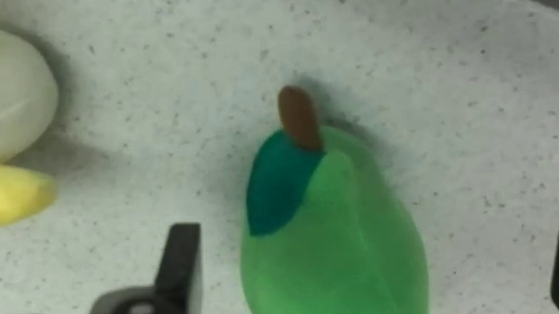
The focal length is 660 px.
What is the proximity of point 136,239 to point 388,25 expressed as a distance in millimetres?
129

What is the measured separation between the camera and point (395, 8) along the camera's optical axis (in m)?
0.203

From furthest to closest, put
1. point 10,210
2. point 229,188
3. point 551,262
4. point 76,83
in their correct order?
point 551,262 → point 229,188 → point 76,83 → point 10,210

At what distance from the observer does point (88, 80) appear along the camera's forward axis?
21.7 centimetres

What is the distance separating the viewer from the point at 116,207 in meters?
0.250

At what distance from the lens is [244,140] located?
9.10 inches

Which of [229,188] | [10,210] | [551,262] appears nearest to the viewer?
[10,210]

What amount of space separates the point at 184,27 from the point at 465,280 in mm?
154

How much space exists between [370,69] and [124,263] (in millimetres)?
129

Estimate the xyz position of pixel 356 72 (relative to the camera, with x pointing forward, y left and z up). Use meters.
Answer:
(0.216, -0.025, 0.028)

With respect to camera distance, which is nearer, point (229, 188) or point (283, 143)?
point (283, 143)

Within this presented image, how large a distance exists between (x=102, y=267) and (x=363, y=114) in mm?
126

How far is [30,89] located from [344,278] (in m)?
0.110

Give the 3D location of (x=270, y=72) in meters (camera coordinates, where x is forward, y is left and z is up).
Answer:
(0.215, 0.003, 0.028)

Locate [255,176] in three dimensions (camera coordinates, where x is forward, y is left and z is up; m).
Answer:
(0.214, 0.008, -0.006)

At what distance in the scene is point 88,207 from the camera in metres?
0.250

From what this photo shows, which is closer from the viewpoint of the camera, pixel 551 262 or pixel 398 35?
pixel 398 35

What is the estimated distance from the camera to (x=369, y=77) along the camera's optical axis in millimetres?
217

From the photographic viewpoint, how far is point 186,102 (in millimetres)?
222

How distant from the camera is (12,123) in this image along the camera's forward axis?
0.191m

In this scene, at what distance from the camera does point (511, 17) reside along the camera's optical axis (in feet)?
0.672

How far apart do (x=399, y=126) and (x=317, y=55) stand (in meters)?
0.040
